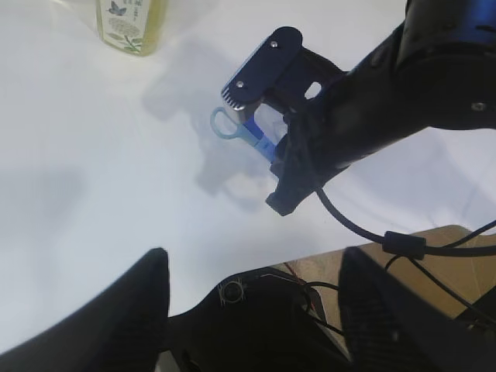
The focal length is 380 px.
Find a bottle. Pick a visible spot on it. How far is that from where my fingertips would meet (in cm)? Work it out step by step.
Where the fingertips would meet: pixel (256, 272), depth ≈ 12.0 cm
Bottle: pixel (129, 23), depth ≈ 35.1 cm
Ahead = object depth - fingertip depth = 35.1 - 12.0 = 23.1 cm
Right of the fingertips ≈ -11.1 cm
Down from the fingertips ≈ -16.8 cm
Total distance = √(ahead² + right² + down²) = √(23.1² + (-11.1)² + (-16.8)²) = 30.6 cm
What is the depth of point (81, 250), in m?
0.36
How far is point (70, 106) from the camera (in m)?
0.38
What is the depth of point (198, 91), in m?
0.42
